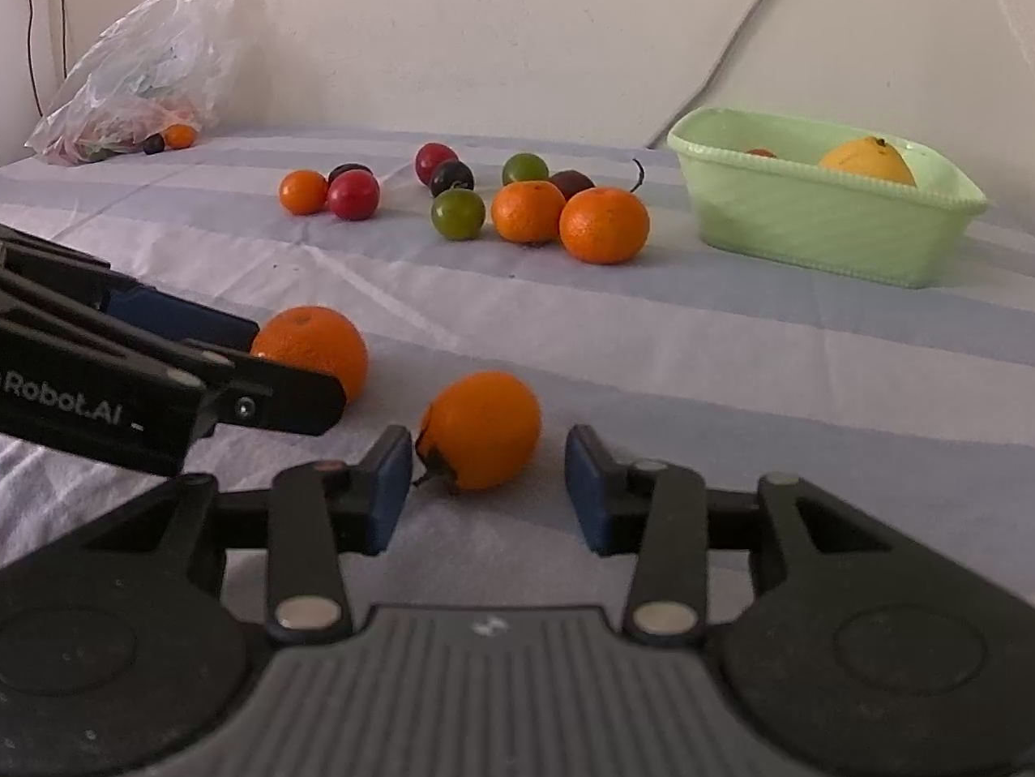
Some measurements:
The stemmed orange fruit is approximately 0.03 m in width.
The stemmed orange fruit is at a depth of 0.14 m.
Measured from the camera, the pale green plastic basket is 0.25 m away.
